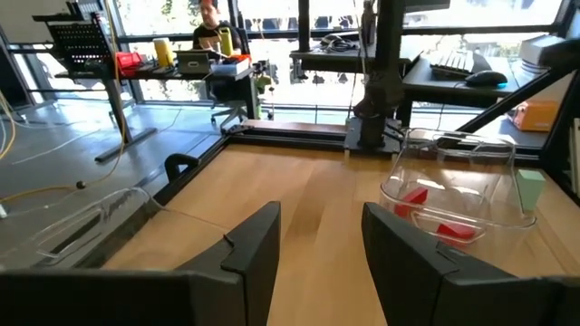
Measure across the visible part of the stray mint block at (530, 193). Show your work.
Real span ≈ 7.1 cm
Opposite edges: (530, 169), (530, 211)
Span in the image = 211 - 169 = 42 px
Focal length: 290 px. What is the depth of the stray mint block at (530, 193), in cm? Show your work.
Distance = focal length * real span / span in the image = 290 * 7.1 / 42 = 49.0 cm
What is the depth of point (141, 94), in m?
3.684
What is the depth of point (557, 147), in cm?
60.2
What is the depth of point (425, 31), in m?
2.974
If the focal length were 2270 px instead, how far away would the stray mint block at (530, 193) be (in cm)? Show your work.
Distance = focal length * real span / span in the image = 2270 * 7.1 / 42 = 383.7 cm
